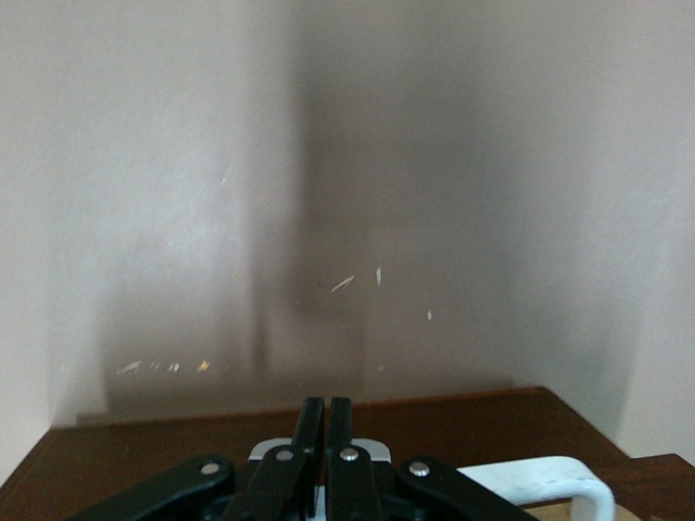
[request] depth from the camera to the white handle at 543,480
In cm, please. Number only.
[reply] 17
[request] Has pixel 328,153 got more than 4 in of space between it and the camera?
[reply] Yep.
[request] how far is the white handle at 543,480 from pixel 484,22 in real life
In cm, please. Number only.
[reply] 25
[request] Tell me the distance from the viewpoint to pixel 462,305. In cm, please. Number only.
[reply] 29
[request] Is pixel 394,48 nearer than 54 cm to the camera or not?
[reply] Yep.
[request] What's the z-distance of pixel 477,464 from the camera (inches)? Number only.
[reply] 9
